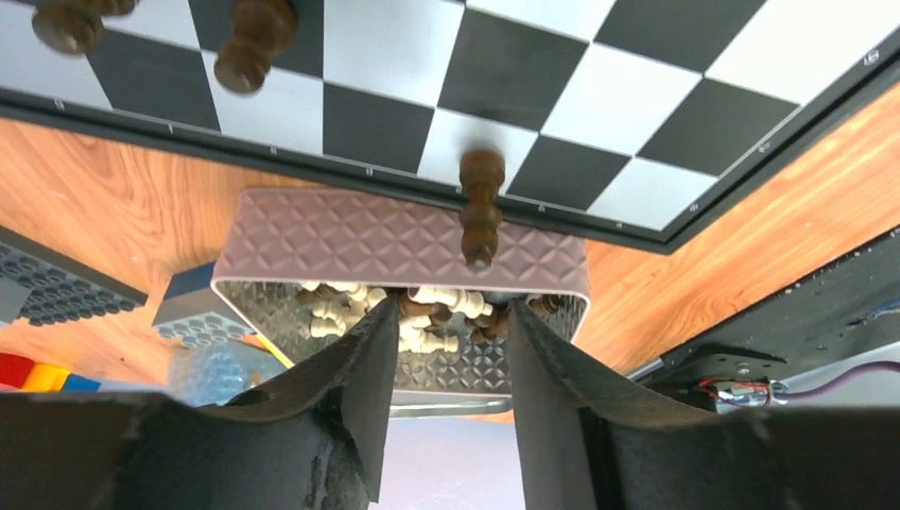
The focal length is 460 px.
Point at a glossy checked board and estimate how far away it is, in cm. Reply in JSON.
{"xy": [642, 101], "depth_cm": 14.0}
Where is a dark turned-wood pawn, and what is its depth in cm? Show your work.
Position in the image: (482, 172)
Edges: (462, 210), (499, 210)
Size in pixels = 499 - 462 = 37 px
Actual size ≈ 1.3 cm
Depth = focal length · actual size / size in pixels = 460 · 1.3 / 37 = 16.2 cm
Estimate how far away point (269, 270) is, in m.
0.197
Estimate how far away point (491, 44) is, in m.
0.126
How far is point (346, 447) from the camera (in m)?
0.078
